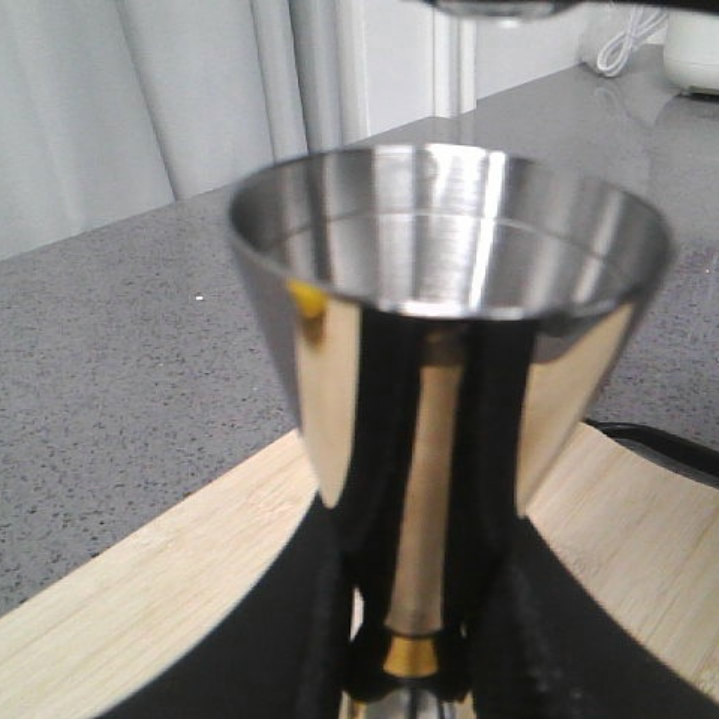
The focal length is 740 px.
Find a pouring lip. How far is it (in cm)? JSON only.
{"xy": [661, 235], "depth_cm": 9.6}
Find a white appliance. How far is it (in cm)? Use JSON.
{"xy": [713, 56], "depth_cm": 84.5}
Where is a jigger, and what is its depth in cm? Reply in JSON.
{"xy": [451, 292], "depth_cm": 10.9}
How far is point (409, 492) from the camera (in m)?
0.073
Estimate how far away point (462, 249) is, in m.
0.107
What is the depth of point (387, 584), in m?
0.080
